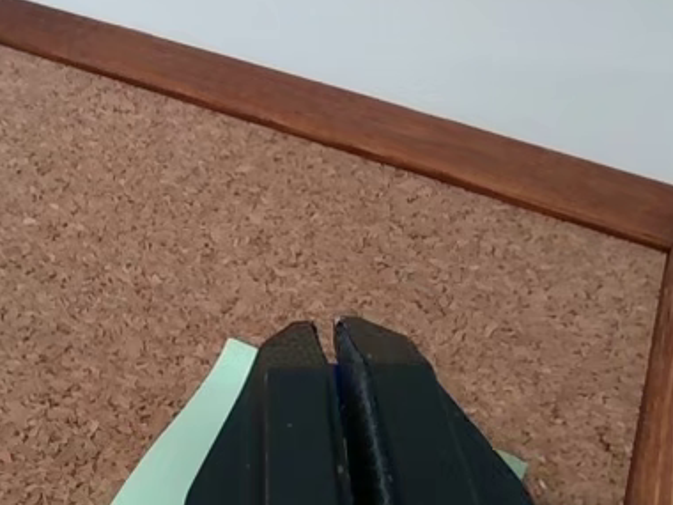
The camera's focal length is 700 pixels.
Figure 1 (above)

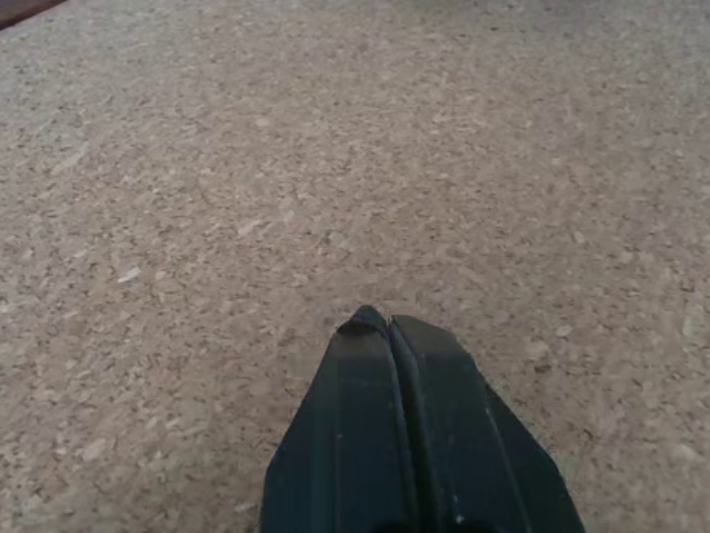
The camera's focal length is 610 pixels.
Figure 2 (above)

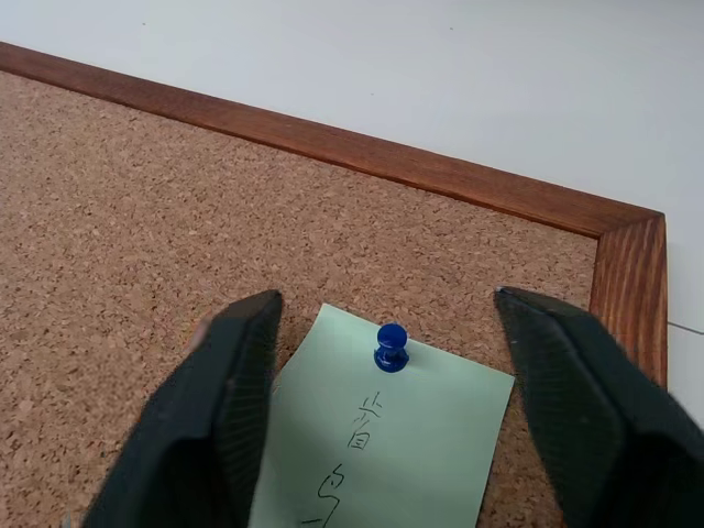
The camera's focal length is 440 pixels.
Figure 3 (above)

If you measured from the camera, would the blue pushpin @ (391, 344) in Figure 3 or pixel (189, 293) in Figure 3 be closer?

The blue pushpin @ (391, 344) in Figure 3.

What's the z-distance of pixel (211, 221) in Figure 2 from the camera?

Roughly 0.128 metres.

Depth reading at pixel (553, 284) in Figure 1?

Roughly 0.133 metres.

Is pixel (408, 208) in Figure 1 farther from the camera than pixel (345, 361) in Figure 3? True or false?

True.

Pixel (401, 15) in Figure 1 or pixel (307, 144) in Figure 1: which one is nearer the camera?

Pixel (307, 144) in Figure 1.

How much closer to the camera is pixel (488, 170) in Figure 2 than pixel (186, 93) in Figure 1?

0.022 metres.

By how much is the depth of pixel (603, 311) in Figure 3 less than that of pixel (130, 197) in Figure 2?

0.020 metres.

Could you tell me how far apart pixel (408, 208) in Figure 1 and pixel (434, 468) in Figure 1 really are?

Roughly 0.083 metres.

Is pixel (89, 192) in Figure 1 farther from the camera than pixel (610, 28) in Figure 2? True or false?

False.

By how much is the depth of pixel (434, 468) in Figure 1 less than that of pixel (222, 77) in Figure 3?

0.135 metres.

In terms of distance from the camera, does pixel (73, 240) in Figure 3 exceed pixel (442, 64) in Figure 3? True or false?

False.

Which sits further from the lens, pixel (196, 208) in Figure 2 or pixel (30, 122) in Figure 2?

Pixel (30, 122) in Figure 2.

